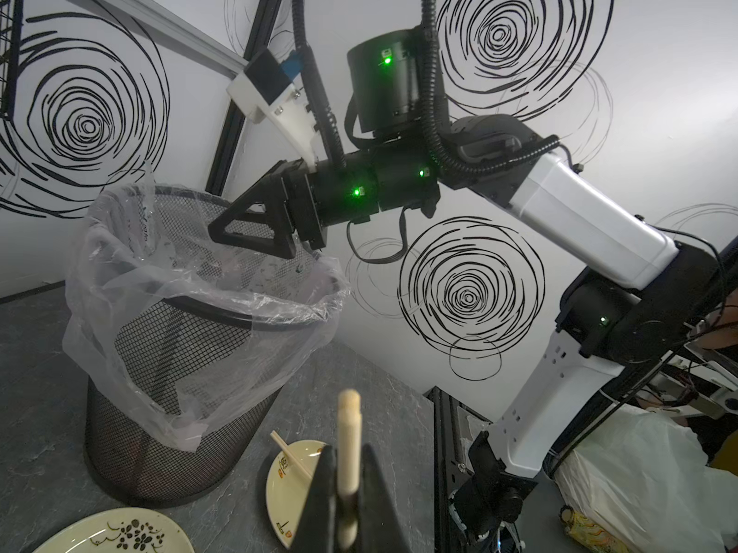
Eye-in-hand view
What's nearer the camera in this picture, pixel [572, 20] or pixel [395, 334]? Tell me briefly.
Looking at pixel [572, 20] and pixel [395, 334], the camera sits closer to pixel [572, 20].

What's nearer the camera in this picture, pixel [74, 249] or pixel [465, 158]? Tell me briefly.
Looking at pixel [74, 249] and pixel [465, 158], the camera sits closer to pixel [74, 249].

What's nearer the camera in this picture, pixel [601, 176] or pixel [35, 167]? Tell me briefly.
Looking at pixel [601, 176] and pixel [35, 167], the camera sits closer to pixel [35, 167].

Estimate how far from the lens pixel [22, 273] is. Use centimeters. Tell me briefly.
Pixel [22, 273] is at a depth of 44.4 centimetres.

